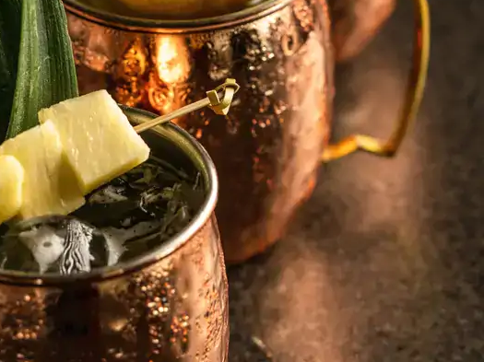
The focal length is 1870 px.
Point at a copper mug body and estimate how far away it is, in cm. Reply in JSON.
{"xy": [258, 64], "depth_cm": 58.8}
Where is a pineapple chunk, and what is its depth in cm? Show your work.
Location: (96, 138)
Edge pixels: (63, 101), (125, 171)
Span in pixels = sqrt((125 - 63)^2 + (171 - 101)^2) = 94 px
Real span: about 2.5 cm
Depth = focal length * real span / span in pixels = 1870 * 2.5 / 94 = 49.7 cm
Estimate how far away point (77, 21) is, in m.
0.594
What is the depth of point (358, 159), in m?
0.717
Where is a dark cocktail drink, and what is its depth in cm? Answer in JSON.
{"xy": [79, 231], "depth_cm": 49.5}
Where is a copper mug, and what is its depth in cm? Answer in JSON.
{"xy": [46, 313], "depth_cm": 47.6}
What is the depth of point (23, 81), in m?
0.529
